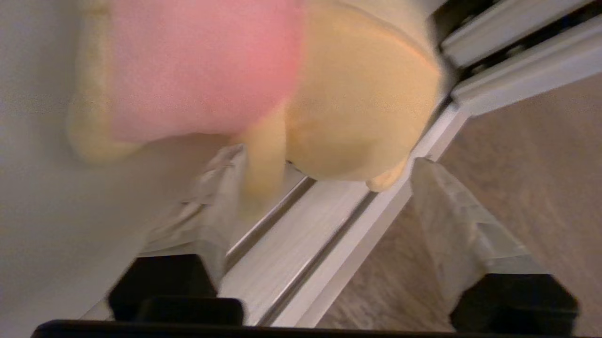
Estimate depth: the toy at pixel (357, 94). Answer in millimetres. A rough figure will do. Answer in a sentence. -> The estimated depth of the toy at pixel (357, 94) from the camera is 138mm.
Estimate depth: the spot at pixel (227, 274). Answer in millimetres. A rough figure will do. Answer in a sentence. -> The estimated depth of the spot at pixel (227, 274) from the camera is 159mm.
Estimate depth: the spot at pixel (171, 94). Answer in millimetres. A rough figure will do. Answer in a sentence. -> The estimated depth of the spot at pixel (171, 94) from the camera is 117mm.
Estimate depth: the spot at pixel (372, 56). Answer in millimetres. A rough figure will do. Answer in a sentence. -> The estimated depth of the spot at pixel (372, 56) from the camera is 134mm.
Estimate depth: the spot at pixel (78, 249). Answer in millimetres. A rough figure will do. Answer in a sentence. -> The estimated depth of the spot at pixel (78, 249) from the camera is 134mm.
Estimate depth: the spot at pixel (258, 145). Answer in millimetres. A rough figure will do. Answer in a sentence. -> The estimated depth of the spot at pixel (258, 145) from the camera is 137mm.
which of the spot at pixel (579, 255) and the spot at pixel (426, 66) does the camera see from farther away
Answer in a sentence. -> Between the spot at pixel (426, 66) and the spot at pixel (579, 255), the one that lies farther from the camera is the spot at pixel (579, 255).
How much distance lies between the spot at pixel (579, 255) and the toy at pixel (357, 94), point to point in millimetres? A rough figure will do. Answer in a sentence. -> The direct distance between the spot at pixel (579, 255) and the toy at pixel (357, 94) works out to 508mm.
